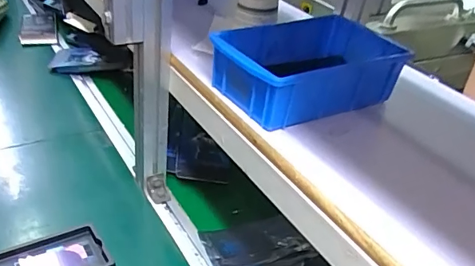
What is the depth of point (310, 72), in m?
0.498
